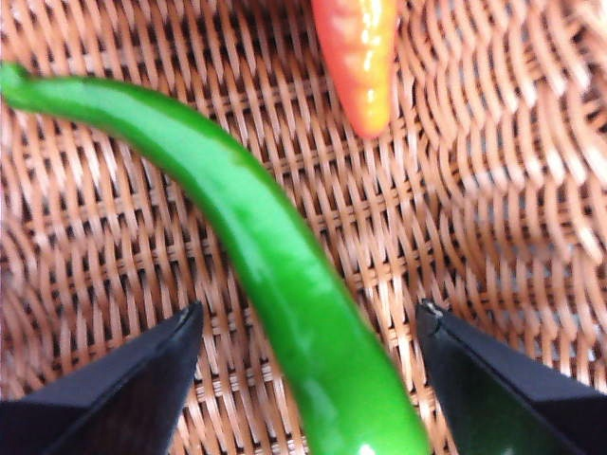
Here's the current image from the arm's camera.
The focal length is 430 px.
### The red-orange vegetable near (359, 57) is the target. How far do I shift sideways and vertically to align?
You point straight at the red-orange vegetable near (359, 57) after moving 0.6 inches to the right and 2.9 inches up.

### Homework: given the wrist camera view, must the robot's hand move up or down to point directly at the pepper near (276, 275)?
To line up on the pepper near (276, 275), the camera view shows the gripper should go up.

### Please estimate how far the red-orange vegetable near (359, 57) lies ahead of the gripper tips along its pointing axis.
In the gripper's forward direction, the gap from the tips to the red-orange vegetable near (359, 57) measures 0.9 inches.

### Lateral offset, tool tip to the basket near (493, 190)?
The left/right gap between the gripper fingers and the basket near (493, 190) measures 2.3 inches to the right.

### How far above or below the gripper's pointing line is the basket near (493, 190) in the wrist camera image?
Measured in the wrist cam image, the basket near (493, 190)'s vertical distance from the end effector's aim line is 1.3 inches up.

### Would a 2 inches advance of the TCP along its approach vector fall short of the basket near (493, 190)? (Y/N)
N.

